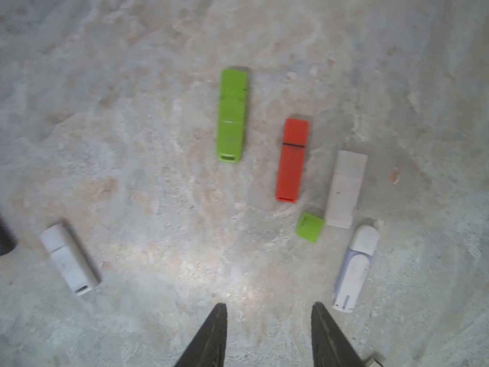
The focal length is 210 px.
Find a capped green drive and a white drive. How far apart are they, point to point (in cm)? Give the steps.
Capped green drive: at (232, 115), depth ≈ 14.5 cm
White drive: at (345, 189), depth ≈ 15.2 cm
Difference in the image plane ≈ 9.5 cm
Depth difference = 15.2 − 14.5 = 0.7 cm
Total distance = √(difference in the image plane² + depth difference²) = √(9.5² + 0.7²) = 9.5 cm
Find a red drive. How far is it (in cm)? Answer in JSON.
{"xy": [293, 161], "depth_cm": 15.0}
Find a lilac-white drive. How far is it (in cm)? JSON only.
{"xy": [354, 270], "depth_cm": 15.8}
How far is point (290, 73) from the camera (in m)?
0.149
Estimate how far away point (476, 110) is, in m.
0.150
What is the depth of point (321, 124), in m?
0.153
